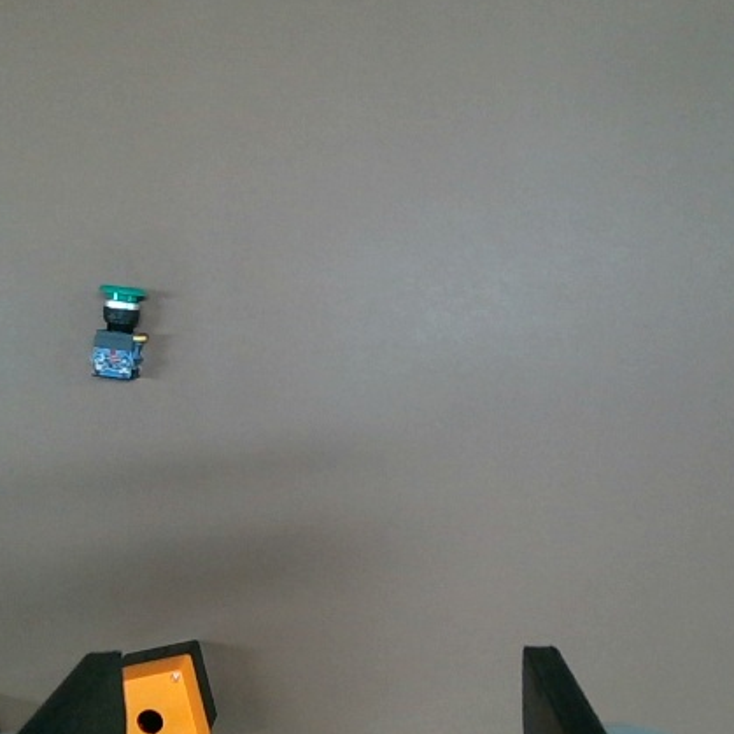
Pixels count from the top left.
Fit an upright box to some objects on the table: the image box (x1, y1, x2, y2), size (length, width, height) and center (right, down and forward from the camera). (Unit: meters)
small blue toy figure: [91, 284, 149, 380], [0.077, 0.041, 0.029], [-0.208, -0.029, 0.586] m

